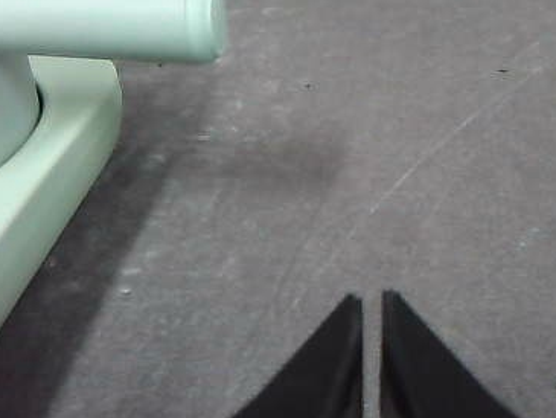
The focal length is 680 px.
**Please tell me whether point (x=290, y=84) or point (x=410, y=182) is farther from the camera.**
point (x=290, y=84)

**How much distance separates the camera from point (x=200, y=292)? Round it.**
30 cm

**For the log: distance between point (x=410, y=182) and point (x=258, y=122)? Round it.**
10 cm

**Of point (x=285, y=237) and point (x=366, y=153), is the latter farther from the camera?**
yes

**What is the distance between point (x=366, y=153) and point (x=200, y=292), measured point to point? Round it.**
12 cm

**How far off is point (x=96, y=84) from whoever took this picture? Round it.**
33 cm

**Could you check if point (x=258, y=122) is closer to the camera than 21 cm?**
no

